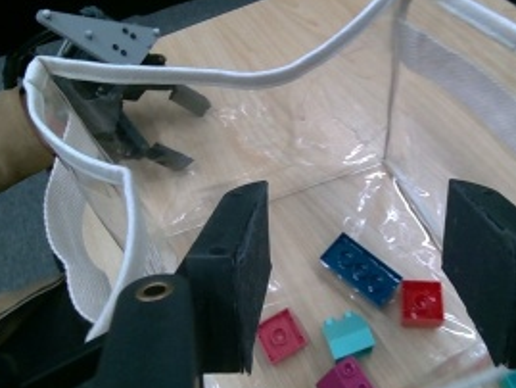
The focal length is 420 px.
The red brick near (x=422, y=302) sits 0.323 m from the camera.
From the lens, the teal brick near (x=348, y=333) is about 0.300 m away.
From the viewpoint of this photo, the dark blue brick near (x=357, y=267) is 0.345 m away.
